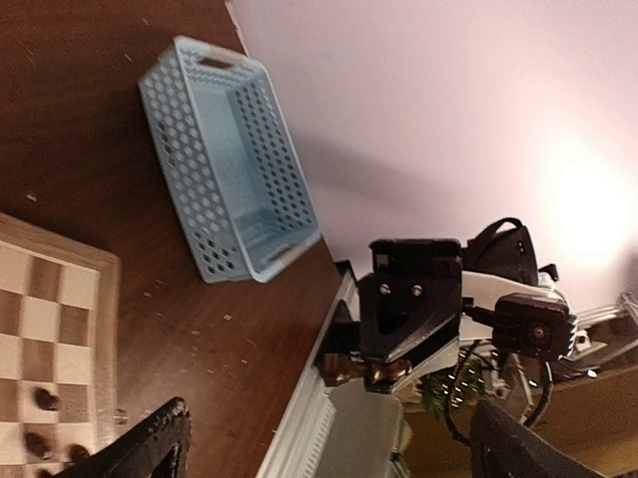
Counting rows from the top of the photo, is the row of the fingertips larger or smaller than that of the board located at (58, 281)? Larger.
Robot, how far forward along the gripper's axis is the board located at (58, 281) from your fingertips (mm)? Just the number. 108
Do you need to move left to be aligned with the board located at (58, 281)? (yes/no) Yes.
